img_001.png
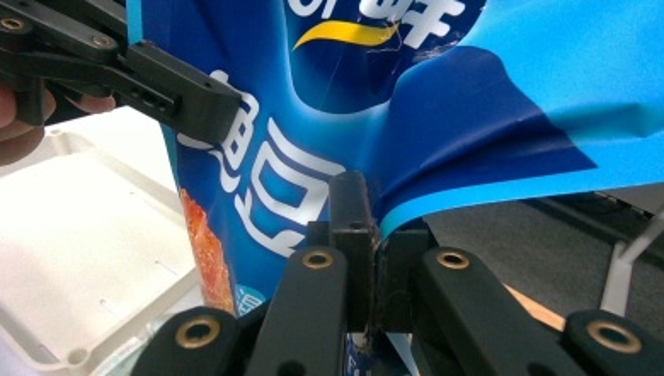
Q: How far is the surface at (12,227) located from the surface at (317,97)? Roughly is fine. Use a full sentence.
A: The Euclidean distance from the surface at (12,227) to the surface at (317,97) measures 19 inches.
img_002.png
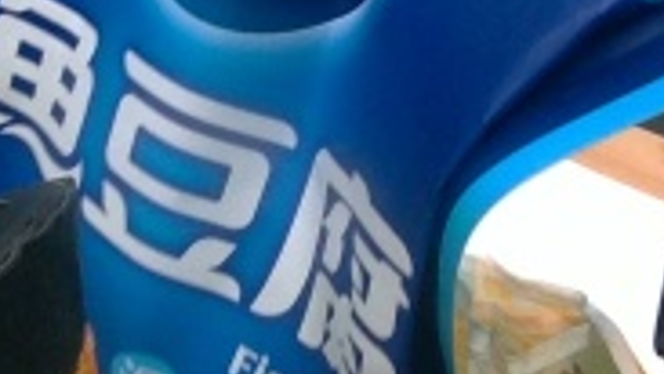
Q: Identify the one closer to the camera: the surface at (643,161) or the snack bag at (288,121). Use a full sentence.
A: Of the surface at (643,161) and the snack bag at (288,121), nearest the camera position is the snack bag at (288,121).
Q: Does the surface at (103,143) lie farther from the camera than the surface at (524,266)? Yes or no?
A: no
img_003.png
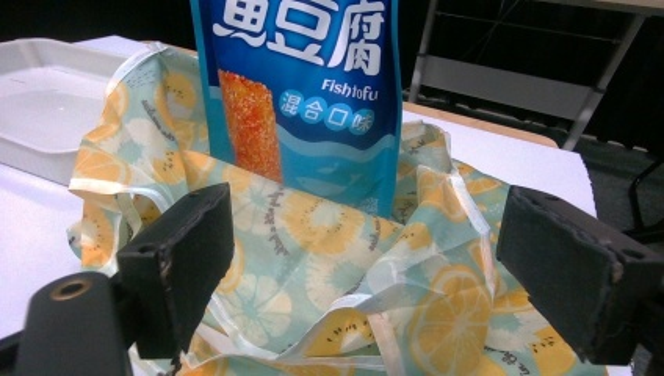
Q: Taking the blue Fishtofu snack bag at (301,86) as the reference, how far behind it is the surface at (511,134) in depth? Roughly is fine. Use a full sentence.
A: Along the optical axis, the surface at (511,134) is offset behind the blue Fishtofu snack bag at (301,86) by 11 inches.
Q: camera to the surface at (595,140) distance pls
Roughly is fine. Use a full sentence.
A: The surface at (595,140) sits 75 inches from the camera.
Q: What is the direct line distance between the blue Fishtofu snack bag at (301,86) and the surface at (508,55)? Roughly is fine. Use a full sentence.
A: As the crow flies, the blue Fishtofu snack bag at (301,86) to the surface at (508,55) is 72 inches.
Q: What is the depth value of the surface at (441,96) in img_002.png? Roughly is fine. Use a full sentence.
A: The surface at (441,96) in img_002.png is at a depth of 4 inches.
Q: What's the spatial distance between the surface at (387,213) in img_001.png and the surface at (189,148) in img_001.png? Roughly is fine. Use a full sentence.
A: The actual distance between the surface at (387,213) in img_001.png and the surface at (189,148) in img_001.png is close to 4 inches.
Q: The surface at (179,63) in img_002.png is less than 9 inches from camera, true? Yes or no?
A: yes
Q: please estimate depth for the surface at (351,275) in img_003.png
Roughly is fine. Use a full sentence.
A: Looking through the camera, the surface at (351,275) in img_003.png is about 7 inches away.
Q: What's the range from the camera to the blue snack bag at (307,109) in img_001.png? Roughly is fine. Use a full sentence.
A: The blue snack bag at (307,109) in img_001.png has a depth from the camera of 4 inches.
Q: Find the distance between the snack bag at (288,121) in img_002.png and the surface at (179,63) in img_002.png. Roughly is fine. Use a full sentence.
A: As the crow flies, the snack bag at (288,121) in img_002.png to the surface at (179,63) in img_002.png is 1 inch.
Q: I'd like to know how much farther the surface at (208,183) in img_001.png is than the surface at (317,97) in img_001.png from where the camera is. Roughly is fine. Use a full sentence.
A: The surface at (208,183) in img_001.png sits deeper in the scene than the surface at (317,97) in img_001.png, by 2 inches.
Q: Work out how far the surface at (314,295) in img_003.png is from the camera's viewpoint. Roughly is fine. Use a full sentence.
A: Relative to the camera, the surface at (314,295) in img_003.png sits at a depth of 7 inches.
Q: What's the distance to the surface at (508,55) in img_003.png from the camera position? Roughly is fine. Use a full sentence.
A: From the lens, the surface at (508,55) in img_003.png is about 66 inches away.
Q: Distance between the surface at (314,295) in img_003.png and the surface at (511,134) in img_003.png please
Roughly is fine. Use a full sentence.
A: The actual distance between the surface at (314,295) in img_003.png and the surface at (511,134) in img_003.png is close to 17 inches.
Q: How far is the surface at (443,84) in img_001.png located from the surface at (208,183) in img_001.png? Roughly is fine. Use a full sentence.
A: The distance from the surface at (443,84) in img_001.png to the surface at (208,183) in img_001.png is 4 inches.
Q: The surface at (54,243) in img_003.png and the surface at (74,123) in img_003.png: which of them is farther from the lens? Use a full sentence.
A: Measured from the camera, the farther of the surface at (54,243) in img_003.png and the surface at (74,123) in img_003.png is the surface at (74,123) in img_003.png.
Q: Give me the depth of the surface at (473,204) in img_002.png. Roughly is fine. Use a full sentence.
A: The surface at (473,204) in img_002.png lies at roughly 4 inches from the camera.
